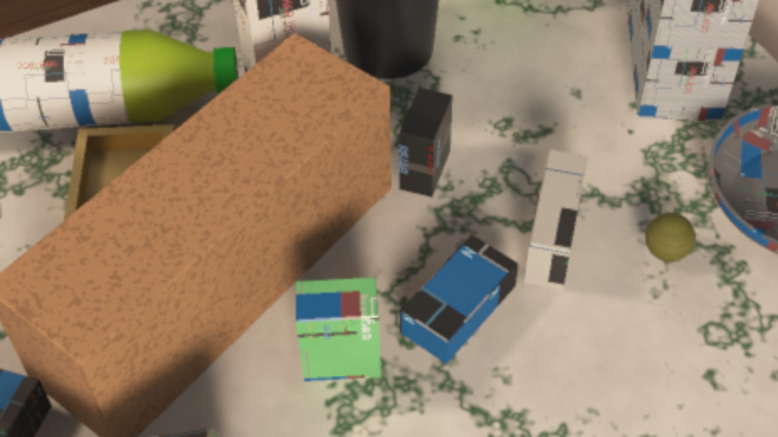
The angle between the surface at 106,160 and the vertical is 90 deg.
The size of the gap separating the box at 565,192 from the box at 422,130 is 6.4 centimetres.
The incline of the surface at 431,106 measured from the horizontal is 0 deg.
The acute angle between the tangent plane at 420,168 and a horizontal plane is 90 deg.
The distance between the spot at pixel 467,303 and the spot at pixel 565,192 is 9.0 centimetres.
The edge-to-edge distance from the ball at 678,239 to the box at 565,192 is 4.1 centimetres.
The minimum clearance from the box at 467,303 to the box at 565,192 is 0.6 centimetres.
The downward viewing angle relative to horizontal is 52 deg.
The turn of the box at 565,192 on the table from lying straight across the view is 76 deg.
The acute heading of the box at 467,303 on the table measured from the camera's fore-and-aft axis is 40 deg.
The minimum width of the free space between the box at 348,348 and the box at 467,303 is 1.3 centimetres.
